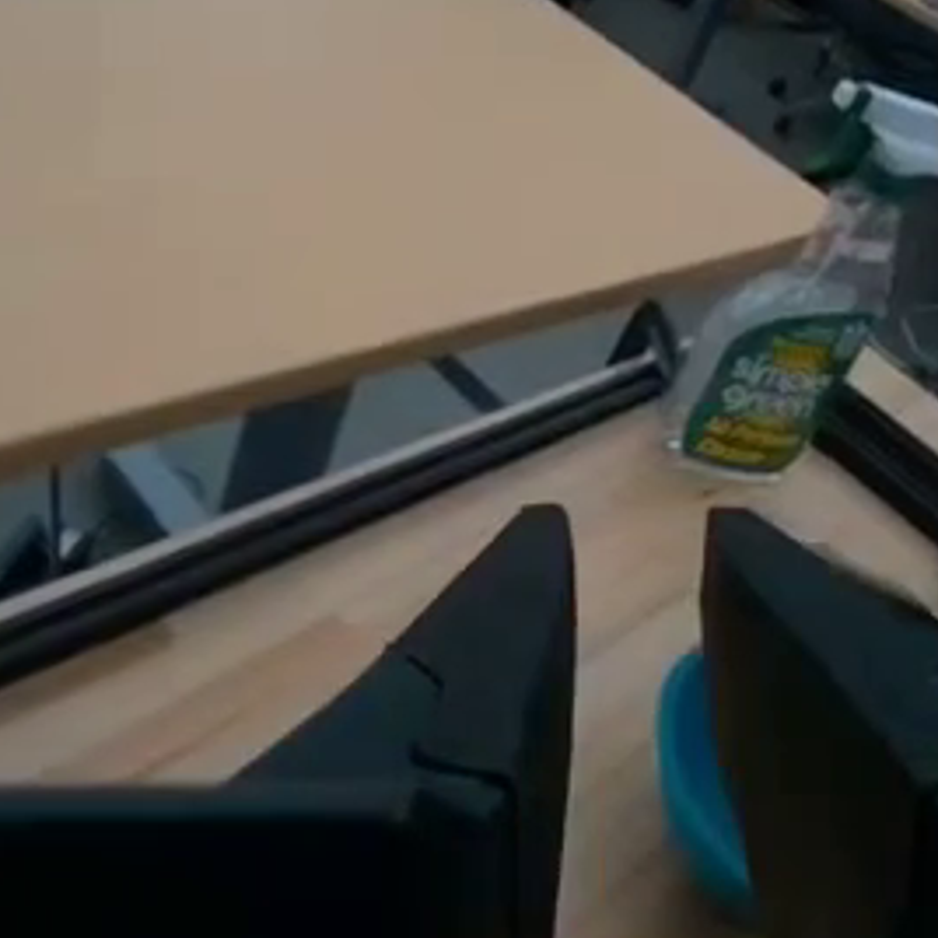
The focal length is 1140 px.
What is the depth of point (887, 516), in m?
0.821
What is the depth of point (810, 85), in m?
4.183
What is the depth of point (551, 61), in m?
1.192
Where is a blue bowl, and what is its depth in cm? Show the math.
Position in the image: (701, 817)
Endpoints: (669, 671), (720, 904)
Apparent span = √((720 - 669)² + (904 - 671)²) = 239 px
Physical span ≈ 10.2 cm
Distance from the camera = focal length × physical span / apparent span = 1140 × 10.2 / 239 = 48.7 cm
